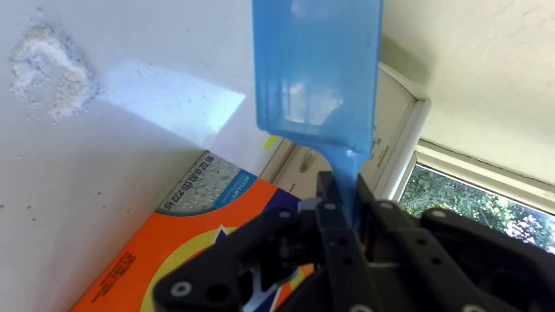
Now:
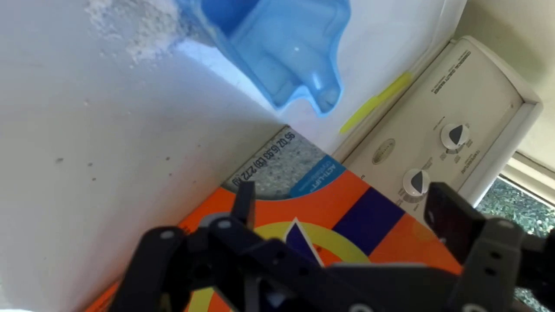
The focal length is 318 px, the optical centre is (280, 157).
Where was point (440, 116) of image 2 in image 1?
hidden
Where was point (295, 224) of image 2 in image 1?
[221, 230]
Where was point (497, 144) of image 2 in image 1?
[402, 138]
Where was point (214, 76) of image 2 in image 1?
[128, 120]
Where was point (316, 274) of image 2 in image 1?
on the gripper
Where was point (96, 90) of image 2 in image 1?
[26, 146]
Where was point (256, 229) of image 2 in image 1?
[187, 241]
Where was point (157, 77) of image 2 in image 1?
[77, 129]
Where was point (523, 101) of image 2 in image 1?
[416, 100]
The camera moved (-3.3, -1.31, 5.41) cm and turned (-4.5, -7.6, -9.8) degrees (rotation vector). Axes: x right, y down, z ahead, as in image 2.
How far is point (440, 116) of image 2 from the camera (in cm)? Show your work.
In image 1: hidden, so can't triangulate
Estimated depth ≈ 48.4 cm
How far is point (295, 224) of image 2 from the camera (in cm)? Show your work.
In image 1: (221, 230)
Lens distortion: small
Corrected for the turn = (221, 230) rotated by (4.5, 7.6, 9.8) degrees = (255, 196)
Shift in x = 255 − 295 = -40 px
Pixels from centre = 255 − 280 = -25 px
Depth = (focal length × move right − pixels from centre × move ahead) / shift = (318 × (-3.3) − (-25) × 5.41) / (-40) = (-1049.4 − (-135.25)) / (-40) = -914.15 / (-40) = 22.9 cm
